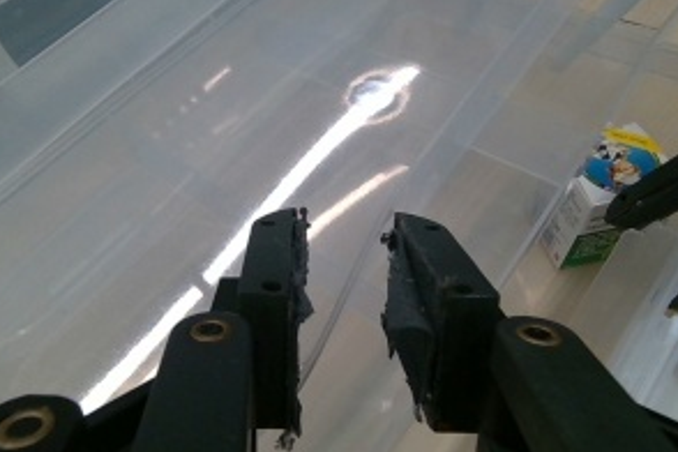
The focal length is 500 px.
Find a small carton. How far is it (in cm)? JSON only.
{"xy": [626, 157], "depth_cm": 24.7}
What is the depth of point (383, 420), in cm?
26.2
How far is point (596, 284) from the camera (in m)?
0.27
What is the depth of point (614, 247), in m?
0.28
